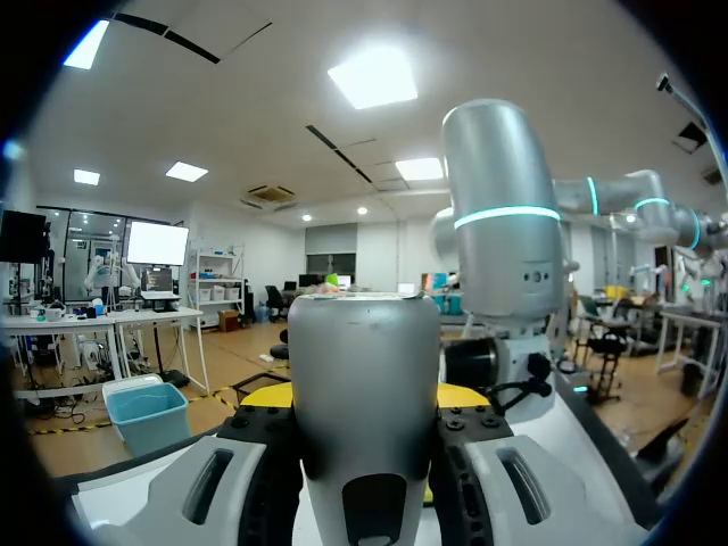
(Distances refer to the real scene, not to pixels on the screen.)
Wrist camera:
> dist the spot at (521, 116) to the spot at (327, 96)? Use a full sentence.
In the real scene, the spot at (521, 116) and the spot at (327, 96) are separated by 219.6 cm, point to point.
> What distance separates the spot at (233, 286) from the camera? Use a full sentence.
The spot at (233, 286) appears at a camera distance of 456.0 cm.
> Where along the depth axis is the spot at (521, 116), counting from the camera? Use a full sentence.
The distance between the lens and the spot at (521, 116) is 13.9 cm.
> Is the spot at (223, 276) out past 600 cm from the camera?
no
